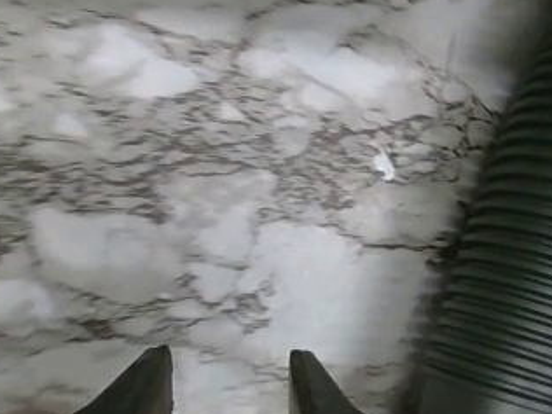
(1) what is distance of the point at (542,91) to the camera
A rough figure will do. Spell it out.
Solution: Twenty centimetres
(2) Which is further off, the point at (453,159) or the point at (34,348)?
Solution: The point at (453,159)
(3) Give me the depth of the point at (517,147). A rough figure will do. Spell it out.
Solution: Twenty centimetres
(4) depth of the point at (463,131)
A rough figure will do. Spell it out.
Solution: Twenty-one centimetres
